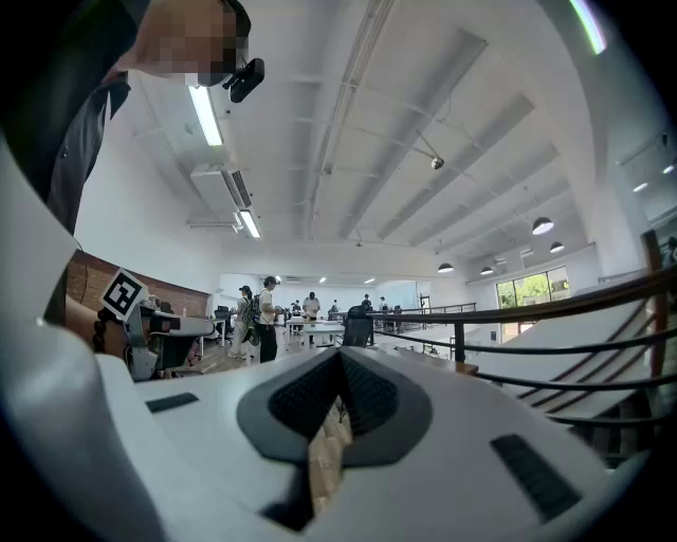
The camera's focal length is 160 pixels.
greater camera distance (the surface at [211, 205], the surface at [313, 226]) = surface at [313, 226]
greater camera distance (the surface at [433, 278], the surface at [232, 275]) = surface at [433, 278]
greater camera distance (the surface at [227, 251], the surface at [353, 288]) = surface at [353, 288]
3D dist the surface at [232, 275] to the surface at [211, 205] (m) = 2.62
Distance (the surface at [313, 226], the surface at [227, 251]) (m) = 2.90
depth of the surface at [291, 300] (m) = 5.20
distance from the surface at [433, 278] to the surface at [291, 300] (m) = 5.28
